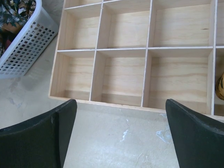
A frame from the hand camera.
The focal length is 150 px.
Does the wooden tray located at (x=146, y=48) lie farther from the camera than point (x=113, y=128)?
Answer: No
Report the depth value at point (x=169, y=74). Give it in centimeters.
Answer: I'd say 29.6 cm.
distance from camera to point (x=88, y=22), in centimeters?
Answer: The depth is 40.2 cm.
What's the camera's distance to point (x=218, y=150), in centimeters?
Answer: 6.5 cm, roughly.
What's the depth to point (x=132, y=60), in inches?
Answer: I'd say 13.2 in.
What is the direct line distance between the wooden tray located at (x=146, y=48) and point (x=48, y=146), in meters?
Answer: Roughly 0.231 m in a straight line.
